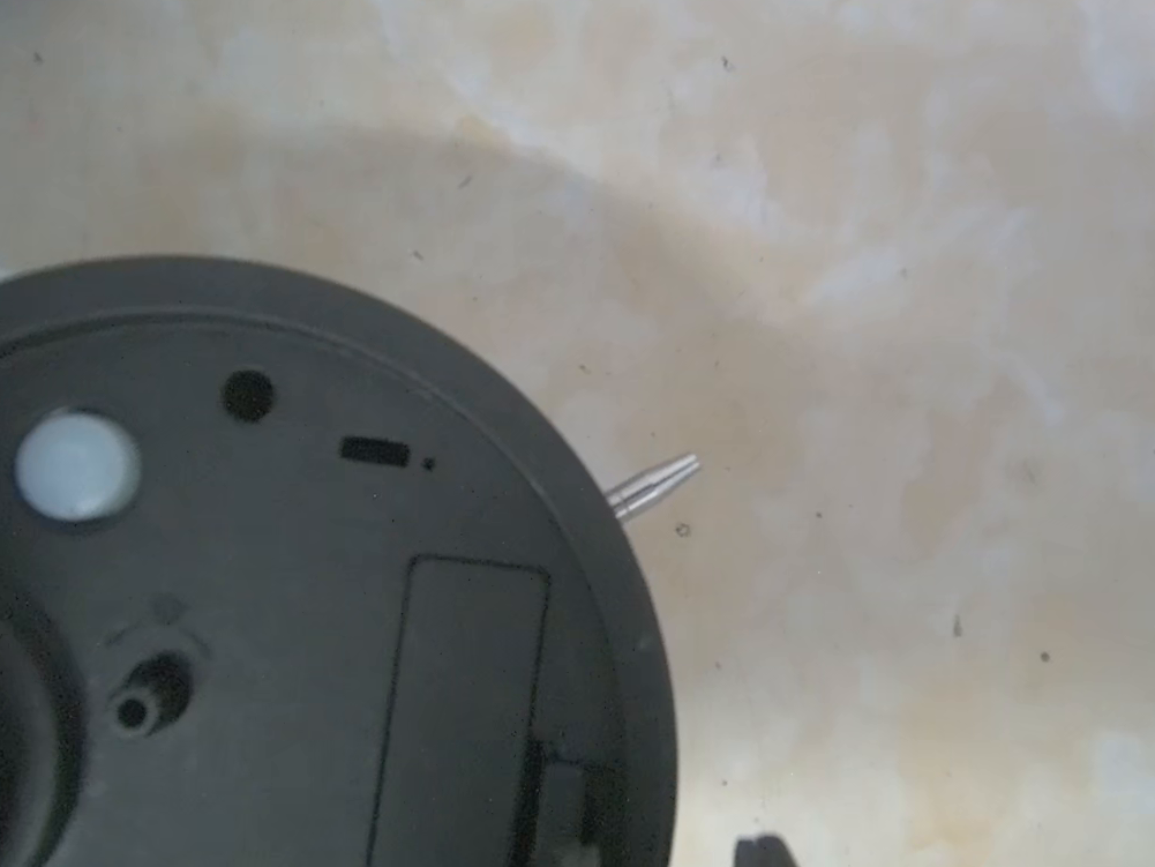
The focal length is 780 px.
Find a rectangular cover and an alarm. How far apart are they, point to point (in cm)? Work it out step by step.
Rectangular cover: at (455, 808), depth ≈ 9.0 cm
Alarm: at (244, 686), depth ≈ 8.8 cm
Gap across the image ≈ 2.7 cm
Depth gap = 9.0 - 8.8 = 0.2 cm
Straight-line distance = sqrt(gap across the image^2 + depth gap^2) = sqrt(2.7^2 + 0.2^2) = 2.7 cm
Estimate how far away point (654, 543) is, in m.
0.15
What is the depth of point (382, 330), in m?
0.09
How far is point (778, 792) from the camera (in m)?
0.15
